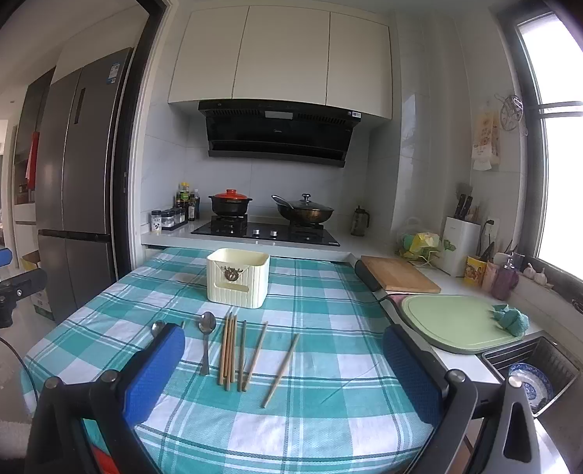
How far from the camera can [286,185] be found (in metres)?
1.58

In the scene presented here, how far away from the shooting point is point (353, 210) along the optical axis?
1619mm

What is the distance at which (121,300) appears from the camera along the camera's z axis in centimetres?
53.5

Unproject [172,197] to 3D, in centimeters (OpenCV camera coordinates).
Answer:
(-74.9, -25.8, 138.1)

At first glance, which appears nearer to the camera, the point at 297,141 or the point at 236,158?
the point at 297,141

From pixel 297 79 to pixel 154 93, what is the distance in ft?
2.44

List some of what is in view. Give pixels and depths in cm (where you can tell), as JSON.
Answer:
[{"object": "cream utensil holder", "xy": [237, 283], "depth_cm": 60.8}, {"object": "wooden board", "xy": [398, 274], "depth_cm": 76.7}, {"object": "green cutting board", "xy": [459, 321], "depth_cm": 47.0}, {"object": "dish", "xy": [531, 384]}, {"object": "teal checked cloth", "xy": [307, 421], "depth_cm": 28.6}]

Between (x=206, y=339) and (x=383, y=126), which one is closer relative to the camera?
(x=206, y=339)

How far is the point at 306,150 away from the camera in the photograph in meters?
1.43

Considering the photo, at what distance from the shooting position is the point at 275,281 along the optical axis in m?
0.82

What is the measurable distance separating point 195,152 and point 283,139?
0.62 m

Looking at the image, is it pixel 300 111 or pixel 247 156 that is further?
pixel 247 156

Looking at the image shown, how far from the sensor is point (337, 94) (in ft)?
3.64

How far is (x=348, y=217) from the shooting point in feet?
5.35

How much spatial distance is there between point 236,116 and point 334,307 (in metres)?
1.17

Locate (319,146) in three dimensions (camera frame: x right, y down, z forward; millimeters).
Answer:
(172, -559, 1400)

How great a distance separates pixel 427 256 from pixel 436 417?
1070 mm

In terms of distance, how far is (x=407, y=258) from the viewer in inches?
40.90
